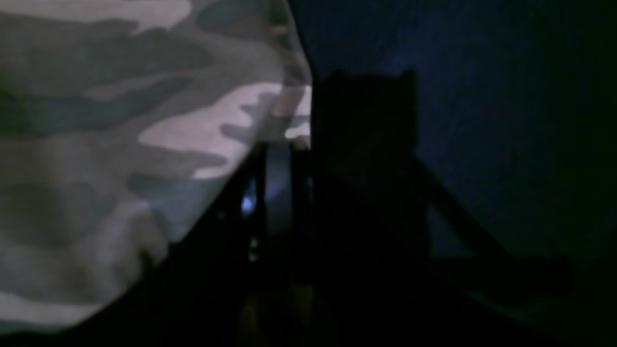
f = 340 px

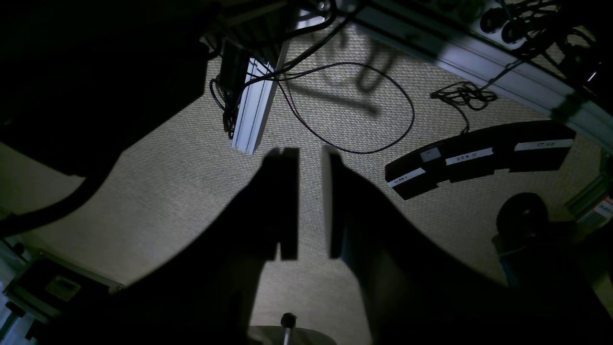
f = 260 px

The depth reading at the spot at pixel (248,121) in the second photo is 485 millimetres.
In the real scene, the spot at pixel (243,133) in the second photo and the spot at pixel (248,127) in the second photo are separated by 20 millimetres, point to point.
